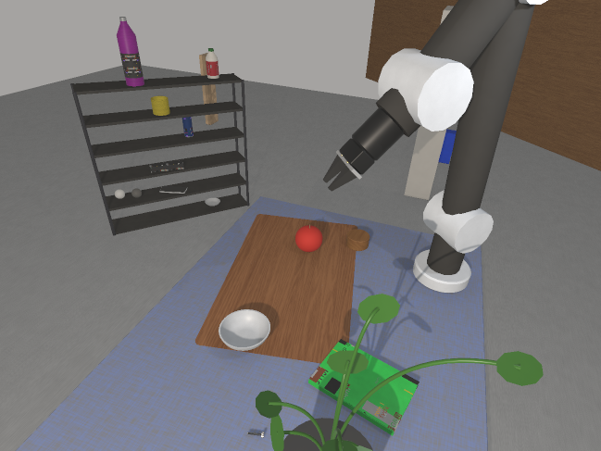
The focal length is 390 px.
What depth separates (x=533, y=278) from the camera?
218.1cm

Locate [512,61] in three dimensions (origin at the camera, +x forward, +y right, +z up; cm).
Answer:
(66.7, 36.6, 28.3)

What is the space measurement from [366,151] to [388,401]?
439 mm

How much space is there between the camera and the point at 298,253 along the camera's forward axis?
105.2 centimetres

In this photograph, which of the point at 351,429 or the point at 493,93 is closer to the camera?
the point at 351,429

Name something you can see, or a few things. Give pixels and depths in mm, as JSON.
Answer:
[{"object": "bowl", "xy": [244, 330], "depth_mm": 817}, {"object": "cylinder", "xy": [357, 240], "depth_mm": 1057}, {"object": "book", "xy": [381, 403], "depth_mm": 677}]

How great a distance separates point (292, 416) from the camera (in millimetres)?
667

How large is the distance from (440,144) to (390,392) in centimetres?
228.5

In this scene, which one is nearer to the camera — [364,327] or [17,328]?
[364,327]

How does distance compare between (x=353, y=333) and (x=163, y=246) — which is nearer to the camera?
(x=353, y=333)

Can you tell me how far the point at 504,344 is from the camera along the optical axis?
1.77 meters

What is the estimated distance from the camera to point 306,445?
51.0 centimetres

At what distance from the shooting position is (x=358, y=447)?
380 mm

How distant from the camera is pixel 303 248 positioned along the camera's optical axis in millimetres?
1030

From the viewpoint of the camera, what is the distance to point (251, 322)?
828mm

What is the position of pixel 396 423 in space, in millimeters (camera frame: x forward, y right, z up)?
(647, 162, -334)

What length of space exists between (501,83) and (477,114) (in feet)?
0.21

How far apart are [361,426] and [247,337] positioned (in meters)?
0.28
